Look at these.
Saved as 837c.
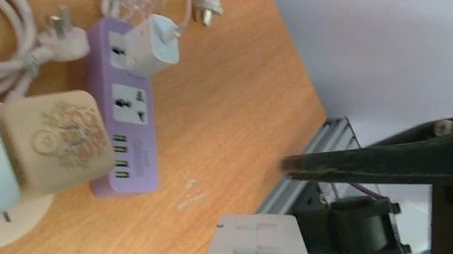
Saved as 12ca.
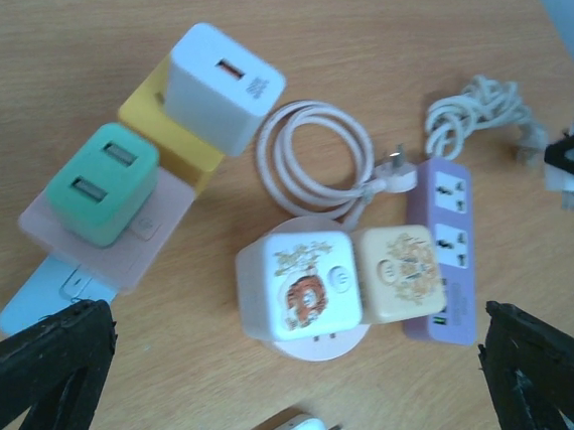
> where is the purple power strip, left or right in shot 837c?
left
